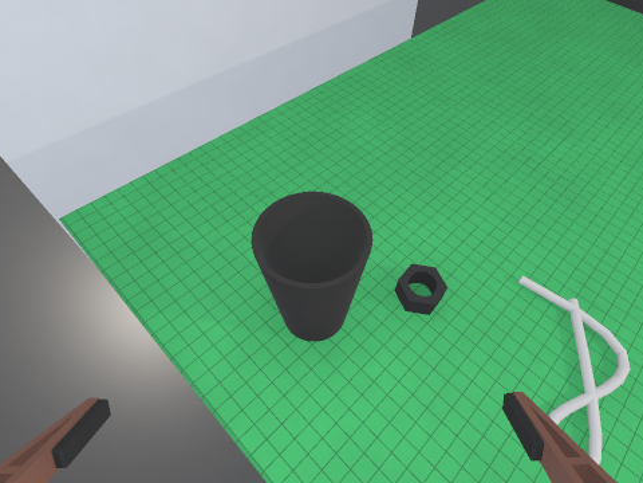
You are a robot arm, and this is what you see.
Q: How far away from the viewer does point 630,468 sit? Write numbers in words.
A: twenty-two centimetres
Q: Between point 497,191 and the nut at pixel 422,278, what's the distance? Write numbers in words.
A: fourteen centimetres
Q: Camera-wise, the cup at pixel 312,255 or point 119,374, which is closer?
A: the cup at pixel 312,255
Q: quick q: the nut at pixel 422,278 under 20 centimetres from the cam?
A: no
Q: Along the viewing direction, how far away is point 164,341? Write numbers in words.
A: twenty-eight centimetres
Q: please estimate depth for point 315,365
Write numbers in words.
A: twenty-six centimetres
